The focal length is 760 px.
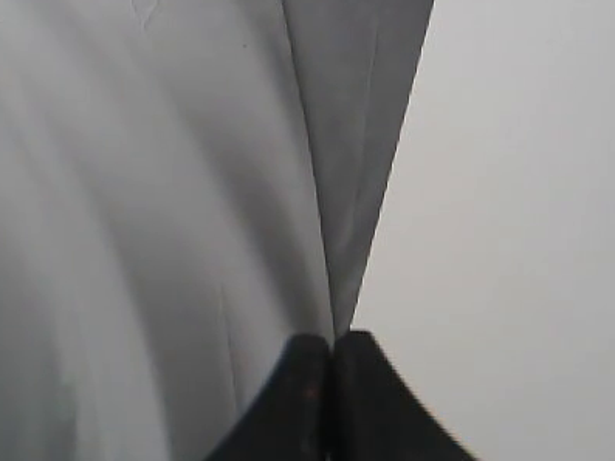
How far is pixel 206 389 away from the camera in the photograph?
126.7 centimetres

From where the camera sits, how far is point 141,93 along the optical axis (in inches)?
46.96

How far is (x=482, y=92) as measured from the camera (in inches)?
25.94

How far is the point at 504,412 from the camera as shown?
56.1 centimetres

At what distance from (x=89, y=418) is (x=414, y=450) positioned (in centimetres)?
120.5

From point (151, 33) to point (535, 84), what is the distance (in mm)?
765

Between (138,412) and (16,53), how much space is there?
0.579 metres

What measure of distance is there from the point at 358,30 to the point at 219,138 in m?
0.319

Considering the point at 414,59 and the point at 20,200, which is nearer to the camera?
the point at 20,200

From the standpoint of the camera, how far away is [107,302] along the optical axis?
1197 mm

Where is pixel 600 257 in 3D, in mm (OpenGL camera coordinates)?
(189, -17, -491)

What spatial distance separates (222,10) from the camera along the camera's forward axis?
123.4 centimetres

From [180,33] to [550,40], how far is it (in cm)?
76.7

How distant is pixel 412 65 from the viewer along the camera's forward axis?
1376 millimetres

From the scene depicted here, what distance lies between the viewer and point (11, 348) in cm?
115.4

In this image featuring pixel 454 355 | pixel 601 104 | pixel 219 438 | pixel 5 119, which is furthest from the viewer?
pixel 219 438

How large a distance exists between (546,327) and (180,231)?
79.4 cm

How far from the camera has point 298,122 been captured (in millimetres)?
1298

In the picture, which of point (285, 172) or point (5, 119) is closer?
point (5, 119)

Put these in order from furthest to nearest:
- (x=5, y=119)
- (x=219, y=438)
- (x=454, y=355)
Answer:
(x=219, y=438)
(x=5, y=119)
(x=454, y=355)

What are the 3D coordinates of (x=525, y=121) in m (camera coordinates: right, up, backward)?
(0.170, 0.085, -0.589)

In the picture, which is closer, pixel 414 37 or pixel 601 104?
pixel 601 104

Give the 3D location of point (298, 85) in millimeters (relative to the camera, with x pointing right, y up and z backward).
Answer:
(-16, 247, -1296)
